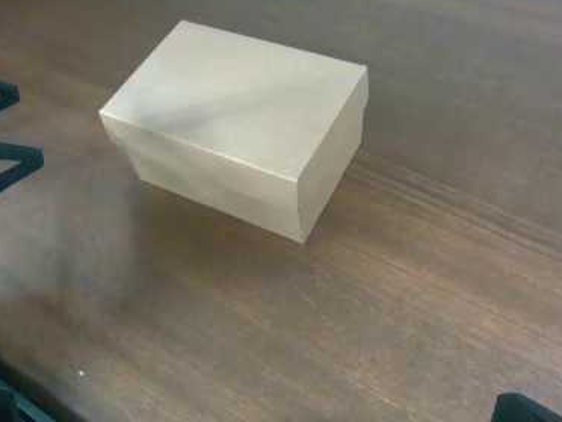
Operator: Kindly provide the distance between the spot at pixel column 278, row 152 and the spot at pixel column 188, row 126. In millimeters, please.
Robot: 83 mm.
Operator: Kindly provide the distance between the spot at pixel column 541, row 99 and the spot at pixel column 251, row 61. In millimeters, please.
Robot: 307 mm.
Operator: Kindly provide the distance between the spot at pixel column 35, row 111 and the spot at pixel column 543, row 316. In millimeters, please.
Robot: 585 mm.
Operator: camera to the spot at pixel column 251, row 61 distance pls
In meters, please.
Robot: 0.446 m.
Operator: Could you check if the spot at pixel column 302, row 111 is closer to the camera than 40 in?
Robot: Yes.
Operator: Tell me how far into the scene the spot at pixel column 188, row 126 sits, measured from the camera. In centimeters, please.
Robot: 40.8 cm.
